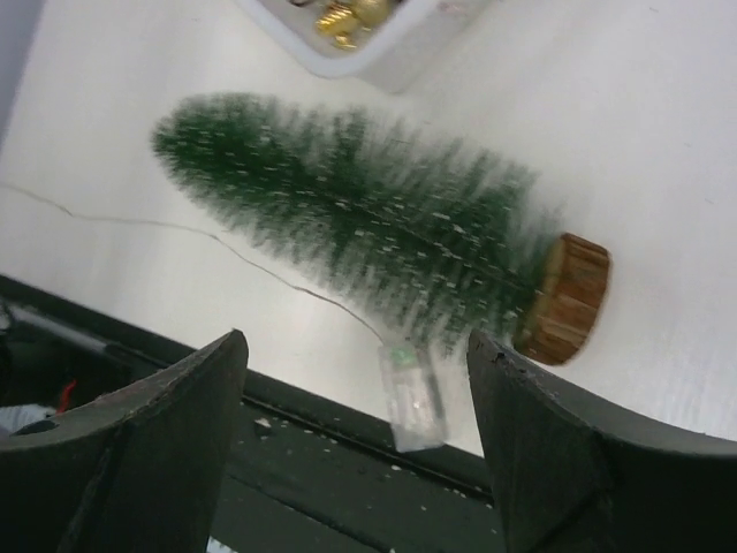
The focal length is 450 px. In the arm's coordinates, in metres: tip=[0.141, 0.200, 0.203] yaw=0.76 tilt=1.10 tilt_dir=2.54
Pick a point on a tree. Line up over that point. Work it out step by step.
Tree: at (416, 227)
Going straight down, the gripper lands at: (464, 355)
Offset right in the picture ~ -0.016 m
Offset up in the picture ~ 0.079 m
Picture right, in the arm's axes = (cos(yaw), sin(yaw)) = (cos(0.76), sin(0.76)) = (0.725, 0.689)
Picture up, in the arm's axes = (-sin(yaw), cos(yaw)) = (-0.689, 0.725)
Move = offset right * picture right + offset up * picture up = -0.016 * (0.725, 0.689) + 0.079 * (-0.689, 0.725) = (-0.066, 0.046) m
Goal = tip + move = (0.141, 0.200) + (-0.066, 0.046) = (0.075, 0.246) m
Length of the move = sqrt((-0.066)**2 + 0.046**2) = 0.080 m
Already lined up (within 0.02 m)? 0.080 >= 0.02, so no
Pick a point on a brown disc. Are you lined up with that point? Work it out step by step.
Brown disc: at (556, 327)
Going straight down, the gripper lands at: (464, 355)
Offset right in the picture ~ 0.063 m
Offset up in the picture ~ 0.012 m
Picture right, in the arm's axes = (cos(yaw), sin(yaw)) = (cos(0.76), sin(0.76)) = (0.725, 0.689)
Picture up, in the arm's axes = (-sin(yaw), cos(yaw)) = (-0.689, 0.725)
Move = offset right * picture right + offset up * picture up = 0.063 * (0.725, 0.689) + 0.012 * (-0.689, 0.725) = (0.037, 0.052) m
Goal = tip + move = (0.141, 0.200) + (0.037, 0.052) = (0.178, 0.252) m
Length of the move = sqrt(0.037**2 + 0.052**2) = 0.064 m
Lined up (within 0.02 m)? 0.064 >= 0.02, so no
